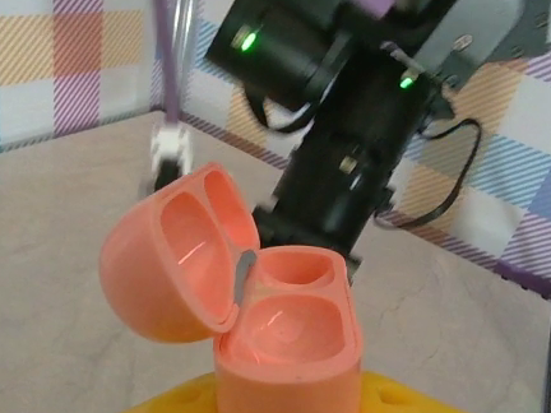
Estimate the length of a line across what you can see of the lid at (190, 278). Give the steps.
Physical size ≈ 2.1 cm
Opposite edges: (148, 198), (219, 333)
Apparent size = sqrt((219 - 148)^2 + (333 - 198)^2) = 153 px
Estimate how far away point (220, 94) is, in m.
0.92
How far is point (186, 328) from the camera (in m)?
0.07
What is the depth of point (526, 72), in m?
0.67
